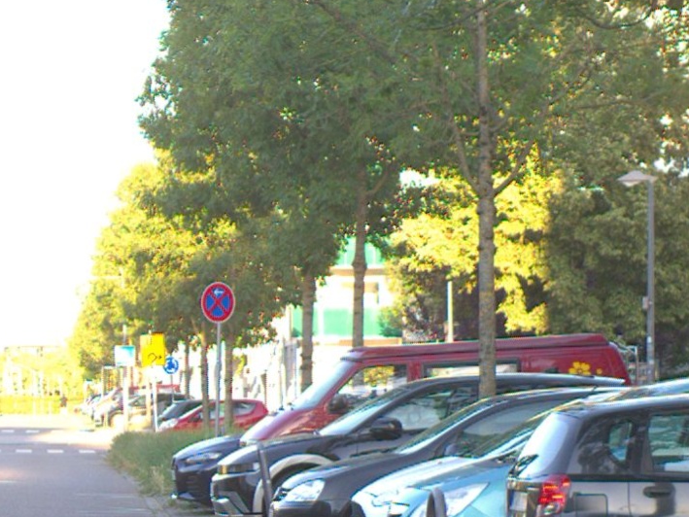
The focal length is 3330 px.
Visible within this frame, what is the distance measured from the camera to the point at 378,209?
4332 cm

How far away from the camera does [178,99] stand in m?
51.0

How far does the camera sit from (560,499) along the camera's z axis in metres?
20.5

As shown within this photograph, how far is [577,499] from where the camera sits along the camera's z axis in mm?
20400

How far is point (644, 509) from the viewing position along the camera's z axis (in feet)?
66.7

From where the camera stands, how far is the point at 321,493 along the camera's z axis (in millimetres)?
28174
